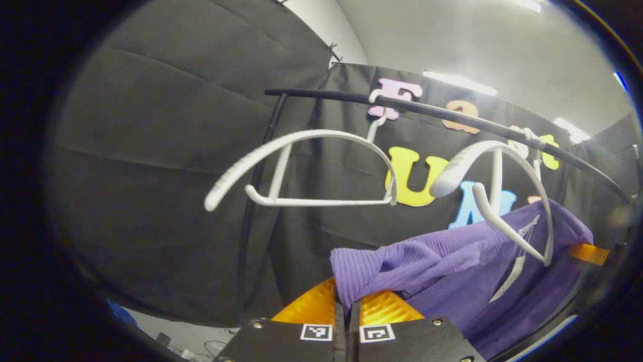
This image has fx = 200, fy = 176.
Is the spot at <227, 74> more in the foreground than the spot at <301, 164>? Answer yes or no.
Answer:
Yes.
Is the spot at <451, 239> more in the foreground than the spot at <329, 322>? Answer yes or no.
Answer:
No.
Is the spot at <216, 245> more in the foreground than the spot at <370, 164>? Answer yes or no.
Answer:
Yes.
Report the depth value at the spot at <226, 298>. (in inches) Tell me briefly.
Answer:
29.9 inches or so.
Judging from the image, how far is the spot at <216, 245> from the spot at <329, 322>, in inches? Tell me briefly.
Answer:
Looks like 34.8 inches.
Give an estimate of the distance between the spot at <301, 164> and the spot at <227, 74>. (in inches) Tell me briefly.
Answer:
Straight line: 25.0 inches.
How long would a straight line from the spot at <370, 164> to the spot at <451, 239> be, in inches? Answer in a sentence.
Answer:
They're about 35.2 inches apart.
